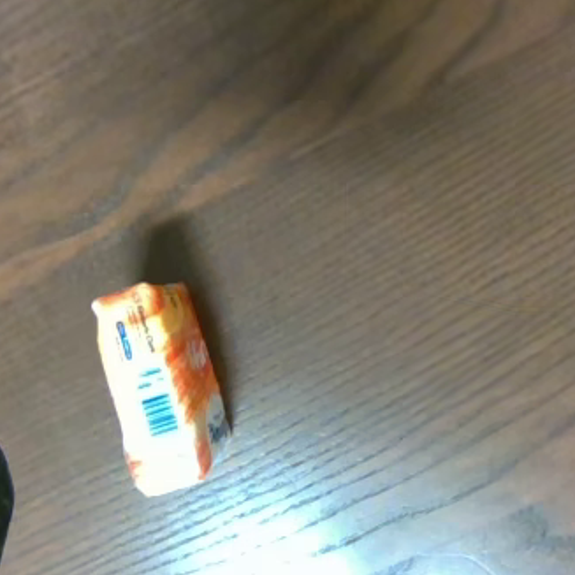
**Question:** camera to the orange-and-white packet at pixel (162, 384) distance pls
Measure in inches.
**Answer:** 8.1 in

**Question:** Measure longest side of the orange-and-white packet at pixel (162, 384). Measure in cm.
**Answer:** 7.4 cm

